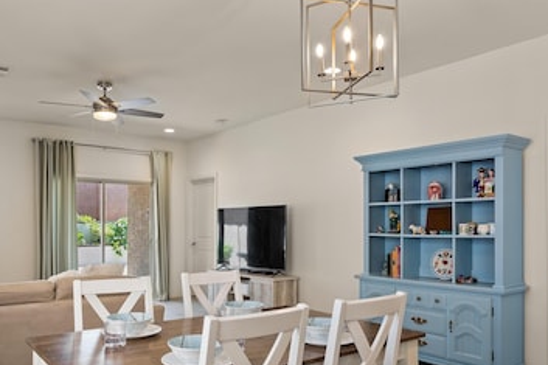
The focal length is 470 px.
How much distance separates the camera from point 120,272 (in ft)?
12.0

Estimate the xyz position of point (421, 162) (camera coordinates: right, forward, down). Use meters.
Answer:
(1.28, 4.40, -0.16)

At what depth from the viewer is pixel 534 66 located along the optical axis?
13.6 feet

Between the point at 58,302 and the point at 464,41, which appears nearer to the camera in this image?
the point at 58,302

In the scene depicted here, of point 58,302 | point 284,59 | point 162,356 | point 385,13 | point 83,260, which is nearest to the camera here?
point 162,356

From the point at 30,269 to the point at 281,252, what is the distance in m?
3.62

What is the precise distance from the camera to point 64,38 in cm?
381

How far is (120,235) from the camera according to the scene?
24.4ft

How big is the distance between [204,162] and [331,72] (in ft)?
18.6

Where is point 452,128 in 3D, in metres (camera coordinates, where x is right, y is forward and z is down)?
(1.61, 4.63, -0.48)

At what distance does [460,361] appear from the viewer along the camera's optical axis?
3.93 metres

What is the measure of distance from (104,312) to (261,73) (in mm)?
3187

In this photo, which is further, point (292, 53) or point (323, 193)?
point (323, 193)

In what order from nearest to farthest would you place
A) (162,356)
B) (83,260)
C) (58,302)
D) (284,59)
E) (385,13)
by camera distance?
1. (162,356)
2. (58,302)
3. (385,13)
4. (284,59)
5. (83,260)

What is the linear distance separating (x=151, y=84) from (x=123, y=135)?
2.66m

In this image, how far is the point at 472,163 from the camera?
441 centimetres

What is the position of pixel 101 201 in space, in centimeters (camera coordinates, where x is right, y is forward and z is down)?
(-276, 729, 30)

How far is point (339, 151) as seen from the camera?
18.4ft

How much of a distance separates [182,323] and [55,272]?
15.8ft

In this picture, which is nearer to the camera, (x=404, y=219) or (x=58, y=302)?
(x=58, y=302)

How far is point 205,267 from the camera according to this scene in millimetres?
7588

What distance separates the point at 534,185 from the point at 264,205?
10.8 ft

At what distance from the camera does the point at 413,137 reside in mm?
4916
